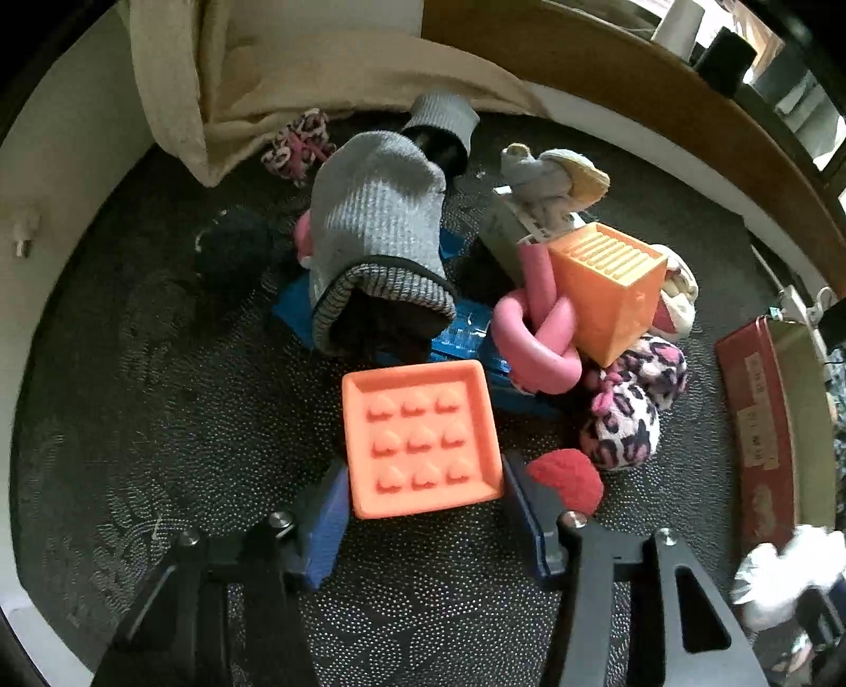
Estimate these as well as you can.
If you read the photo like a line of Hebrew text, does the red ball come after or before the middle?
before
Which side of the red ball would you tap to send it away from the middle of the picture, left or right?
left
